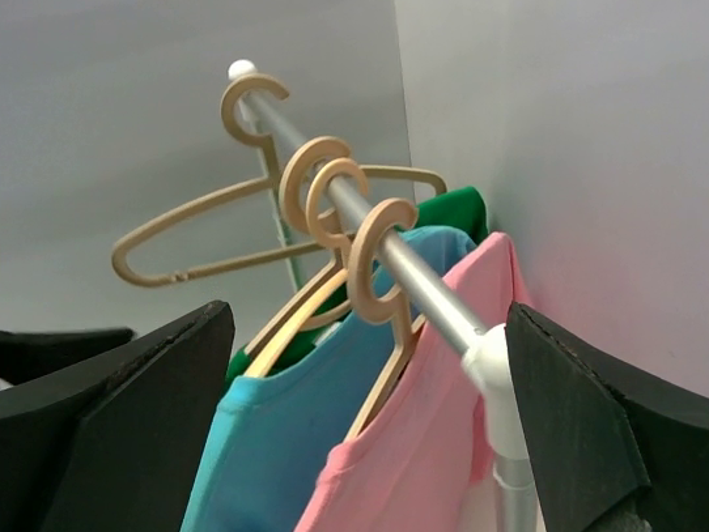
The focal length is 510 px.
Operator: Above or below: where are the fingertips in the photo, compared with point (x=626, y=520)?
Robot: above
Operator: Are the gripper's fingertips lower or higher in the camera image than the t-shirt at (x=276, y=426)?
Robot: higher
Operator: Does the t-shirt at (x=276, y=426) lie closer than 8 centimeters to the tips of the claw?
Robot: no
